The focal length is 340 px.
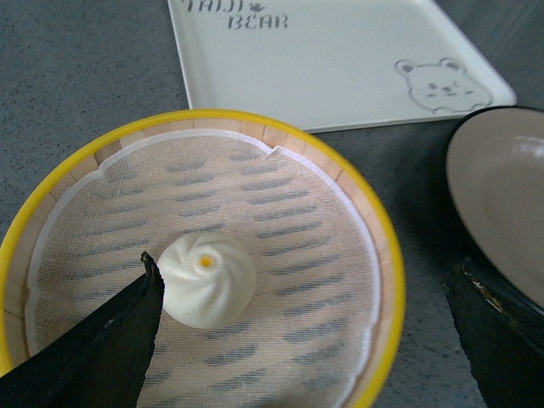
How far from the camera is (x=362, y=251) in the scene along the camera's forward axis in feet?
0.745

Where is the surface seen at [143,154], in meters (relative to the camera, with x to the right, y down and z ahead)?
(-0.089, -0.038, 0.235)

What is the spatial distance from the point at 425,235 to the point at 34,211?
27.9 cm

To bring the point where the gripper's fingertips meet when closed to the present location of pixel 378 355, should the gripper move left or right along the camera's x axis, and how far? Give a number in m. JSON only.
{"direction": "right", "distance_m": 0.045}

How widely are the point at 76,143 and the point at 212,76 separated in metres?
0.148

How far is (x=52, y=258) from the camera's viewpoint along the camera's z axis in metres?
0.192

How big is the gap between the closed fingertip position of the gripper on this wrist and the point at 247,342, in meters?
0.109

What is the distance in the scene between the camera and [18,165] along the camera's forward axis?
0.885 ft

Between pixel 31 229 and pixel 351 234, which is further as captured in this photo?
pixel 351 234

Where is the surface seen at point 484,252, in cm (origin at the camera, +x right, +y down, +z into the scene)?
(14.8, 3.0, 23.3)

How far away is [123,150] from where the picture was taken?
22.6cm

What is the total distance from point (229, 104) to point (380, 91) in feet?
0.571

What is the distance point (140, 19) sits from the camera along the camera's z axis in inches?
15.76

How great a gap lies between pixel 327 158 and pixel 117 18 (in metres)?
0.332

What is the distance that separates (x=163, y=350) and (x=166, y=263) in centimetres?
4.8

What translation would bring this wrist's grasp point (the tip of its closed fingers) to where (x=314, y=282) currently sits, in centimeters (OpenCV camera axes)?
(1.9, 2.6, 11.9)

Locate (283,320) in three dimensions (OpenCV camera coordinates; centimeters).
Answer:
(0.7, 6.7, 20.2)

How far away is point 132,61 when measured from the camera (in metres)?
0.355

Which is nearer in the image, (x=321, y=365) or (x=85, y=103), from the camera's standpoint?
(x=321, y=365)

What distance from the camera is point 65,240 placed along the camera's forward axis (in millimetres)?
199

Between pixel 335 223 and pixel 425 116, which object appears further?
pixel 425 116

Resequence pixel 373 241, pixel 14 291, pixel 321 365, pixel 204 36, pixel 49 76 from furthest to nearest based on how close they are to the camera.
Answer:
pixel 204 36, pixel 49 76, pixel 373 241, pixel 321 365, pixel 14 291

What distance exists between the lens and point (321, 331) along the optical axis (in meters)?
0.202

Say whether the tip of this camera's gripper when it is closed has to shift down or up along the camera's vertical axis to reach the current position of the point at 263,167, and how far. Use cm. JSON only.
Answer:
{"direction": "up", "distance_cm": 5.3}

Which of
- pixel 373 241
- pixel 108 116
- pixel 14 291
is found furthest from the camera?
pixel 108 116

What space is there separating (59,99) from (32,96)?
23mm

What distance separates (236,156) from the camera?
258 millimetres
